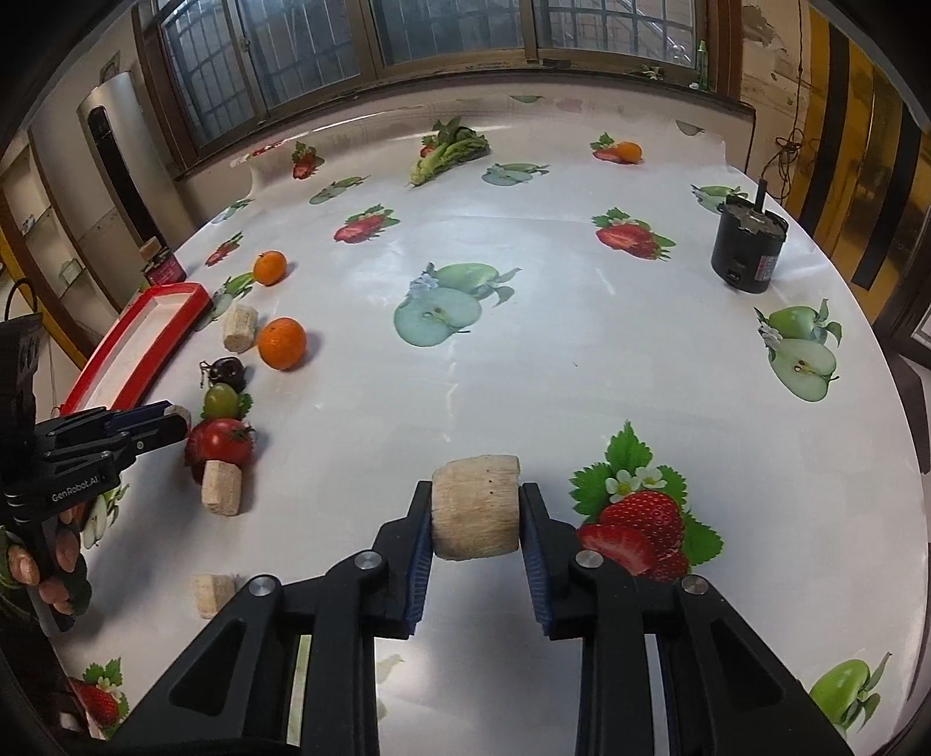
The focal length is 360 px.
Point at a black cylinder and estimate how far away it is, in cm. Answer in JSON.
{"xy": [748, 245], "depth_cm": 19.2}
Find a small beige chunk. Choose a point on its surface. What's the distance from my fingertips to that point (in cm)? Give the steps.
Where the fingertips would meet: at (477, 498), depth ≈ 12.9 cm
Small beige chunk: at (476, 513), depth ≈ 10.3 cm
Forward = object depth − fingertip depth = 10.3 − 12.9 = -2.6 cm
Right of the fingertips ≈ 0.0 cm
Down from the fingertips ≈ -0.3 cm
Straight-line distance = √(forward² + right² + down²) = √((-2.6)² + 0.0² + (-0.3)²) = 2.6 cm
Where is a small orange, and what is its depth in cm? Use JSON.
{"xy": [283, 339], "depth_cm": 21.0}
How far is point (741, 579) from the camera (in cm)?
11.6
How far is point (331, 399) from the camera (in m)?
0.207
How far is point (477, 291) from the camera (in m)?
0.247
